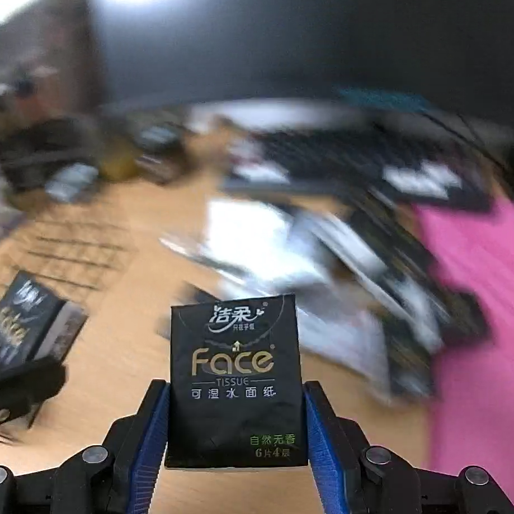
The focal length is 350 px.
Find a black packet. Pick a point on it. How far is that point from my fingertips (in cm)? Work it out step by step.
Where the fingertips would meet: at (233, 396), depth ~ 12.9 cm
Black packet: at (237, 395), depth ~ 11.0 cm
Ahead = object depth - fingertip depth = 11.0 - 12.9 = -1.9 cm
Right of the fingertips ~ 0.1 cm
Down from the fingertips ~ -0.6 cm
Straight-line distance = sqrt(ahead**2 + right**2 + down**2) = sqrt((-1.9)**2 + 0.1**2 + (-0.6)**2) = 2.0 cm
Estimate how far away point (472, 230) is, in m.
0.28
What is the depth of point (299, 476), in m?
0.19
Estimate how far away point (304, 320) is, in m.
0.25
